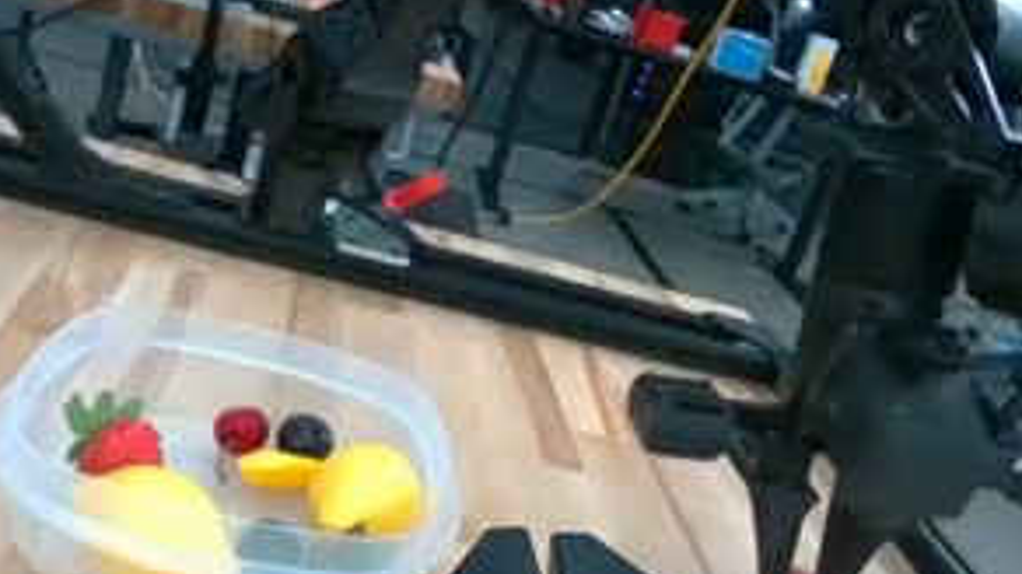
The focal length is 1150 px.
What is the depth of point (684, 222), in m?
4.473
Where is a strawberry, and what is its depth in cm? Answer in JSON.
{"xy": [120, 442], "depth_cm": 41.9}
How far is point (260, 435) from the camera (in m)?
0.503
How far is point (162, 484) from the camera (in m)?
0.395
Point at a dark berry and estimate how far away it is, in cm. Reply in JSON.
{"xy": [306, 439], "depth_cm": 48.5}
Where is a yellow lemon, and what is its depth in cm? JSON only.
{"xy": [166, 558], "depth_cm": 37.3}
